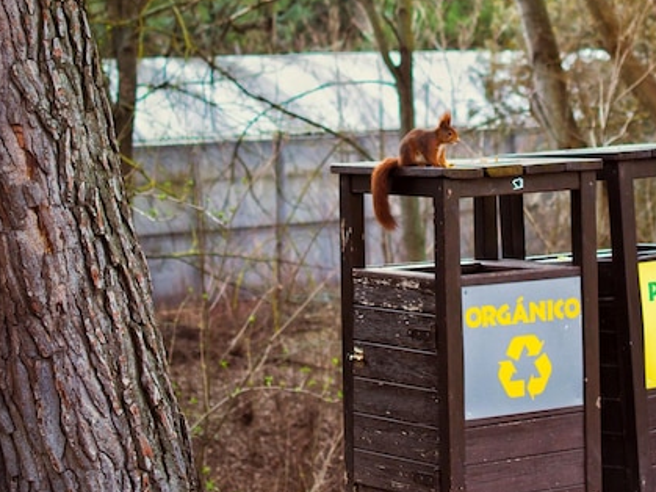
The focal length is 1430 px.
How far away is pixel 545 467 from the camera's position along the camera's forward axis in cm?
637

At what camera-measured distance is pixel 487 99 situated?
716 inches

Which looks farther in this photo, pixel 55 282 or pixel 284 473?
pixel 284 473

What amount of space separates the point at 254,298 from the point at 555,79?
411cm

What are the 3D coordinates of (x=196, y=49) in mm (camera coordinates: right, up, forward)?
(-1306, 1953, 14204)

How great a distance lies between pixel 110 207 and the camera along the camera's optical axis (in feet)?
19.8

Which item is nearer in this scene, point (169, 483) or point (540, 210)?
point (169, 483)

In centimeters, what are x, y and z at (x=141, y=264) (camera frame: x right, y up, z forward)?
(-80, -8, 618)

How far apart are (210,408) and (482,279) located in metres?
6.81

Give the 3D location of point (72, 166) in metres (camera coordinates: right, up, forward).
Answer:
(-1.04, 0.32, 5.88)

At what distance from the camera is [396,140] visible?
731 inches

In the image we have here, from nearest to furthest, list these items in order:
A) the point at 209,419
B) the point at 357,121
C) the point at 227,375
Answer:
the point at 209,419 < the point at 227,375 < the point at 357,121

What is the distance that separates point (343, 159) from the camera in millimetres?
18400

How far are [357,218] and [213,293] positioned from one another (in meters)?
8.80

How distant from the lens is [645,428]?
262 inches

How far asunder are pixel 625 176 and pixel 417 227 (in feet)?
26.6

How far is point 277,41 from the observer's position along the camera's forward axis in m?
20.6

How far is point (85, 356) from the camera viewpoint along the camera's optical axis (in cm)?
589

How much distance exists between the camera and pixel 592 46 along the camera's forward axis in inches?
696

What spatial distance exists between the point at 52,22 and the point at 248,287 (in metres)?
10.3

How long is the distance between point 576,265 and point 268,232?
37.4 ft

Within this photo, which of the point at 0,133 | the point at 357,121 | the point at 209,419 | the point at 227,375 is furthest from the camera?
the point at 357,121

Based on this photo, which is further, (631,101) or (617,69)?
(631,101)
